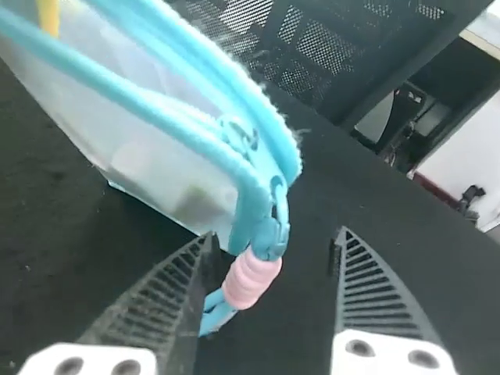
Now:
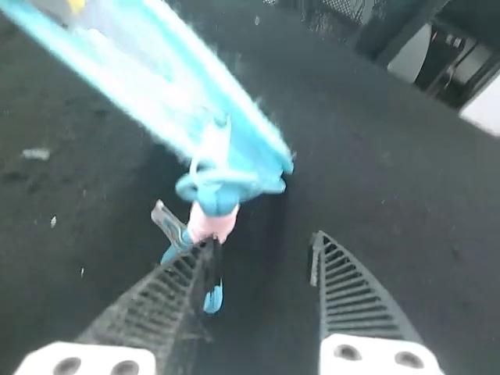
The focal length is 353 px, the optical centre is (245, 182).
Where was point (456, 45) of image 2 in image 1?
[418, 101]
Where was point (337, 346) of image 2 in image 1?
on the gripper
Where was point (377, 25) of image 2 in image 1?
[345, 91]
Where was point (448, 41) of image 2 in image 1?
[411, 96]
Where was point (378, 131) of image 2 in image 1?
[344, 200]
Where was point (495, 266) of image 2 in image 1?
[455, 347]
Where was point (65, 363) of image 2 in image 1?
on the gripper
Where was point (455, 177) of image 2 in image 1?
[416, 250]
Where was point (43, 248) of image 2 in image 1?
out of view
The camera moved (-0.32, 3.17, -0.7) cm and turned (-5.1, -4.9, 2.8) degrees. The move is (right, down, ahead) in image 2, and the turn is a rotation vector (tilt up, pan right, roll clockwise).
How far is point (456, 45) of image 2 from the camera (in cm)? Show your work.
In image 1: (418, 101)
Lens distortion: small
With the camera's turn undone = (418, 101) rotated by (5.1, 4.9, -2.8) degrees = (457, 52)
Parallax in y = 52 − 45 = 7 px, too small to triangulate
Estimated depth ≈ 134.4 cm
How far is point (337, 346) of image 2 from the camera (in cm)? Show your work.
In image 1: it moves with the camera, so can't triangulate
Estimated depth ≈ 7.9 cm
